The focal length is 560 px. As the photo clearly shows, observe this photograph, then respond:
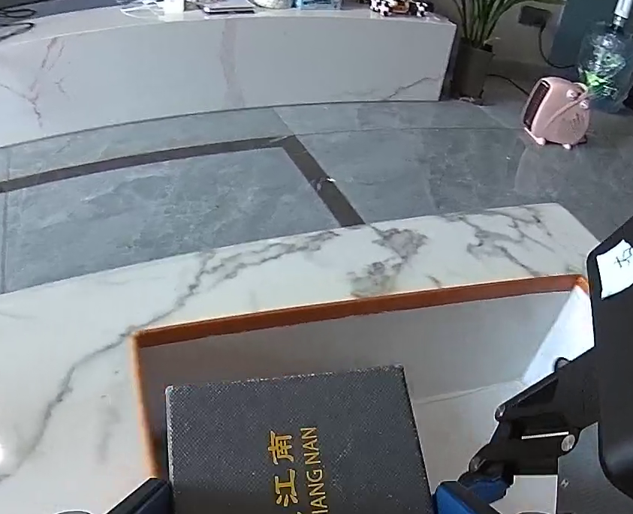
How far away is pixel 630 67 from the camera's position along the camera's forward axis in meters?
2.098

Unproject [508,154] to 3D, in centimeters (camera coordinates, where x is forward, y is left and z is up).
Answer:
(167.5, -59.7, 33.6)

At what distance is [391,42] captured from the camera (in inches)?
66.40

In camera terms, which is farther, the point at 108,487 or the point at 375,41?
the point at 375,41

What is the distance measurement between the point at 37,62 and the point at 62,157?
0.904ft

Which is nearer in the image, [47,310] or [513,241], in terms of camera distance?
[47,310]

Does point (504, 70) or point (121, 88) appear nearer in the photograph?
point (121, 88)

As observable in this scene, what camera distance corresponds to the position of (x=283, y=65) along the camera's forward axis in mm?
1610

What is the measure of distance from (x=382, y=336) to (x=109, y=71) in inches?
53.46

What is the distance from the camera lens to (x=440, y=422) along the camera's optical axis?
0.369 meters

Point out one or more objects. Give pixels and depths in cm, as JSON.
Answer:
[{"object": "dark box", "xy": [302, 497], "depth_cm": 12.4}]

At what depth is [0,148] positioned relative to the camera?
54.37 inches

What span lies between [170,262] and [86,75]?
114.7 centimetres

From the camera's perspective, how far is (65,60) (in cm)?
132.7

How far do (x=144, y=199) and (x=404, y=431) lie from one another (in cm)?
119.9

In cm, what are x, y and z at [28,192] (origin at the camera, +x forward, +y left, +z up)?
(123.1, 69.0, 18.0)

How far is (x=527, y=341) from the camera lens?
37.8 cm

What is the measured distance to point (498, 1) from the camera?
175.6 centimetres
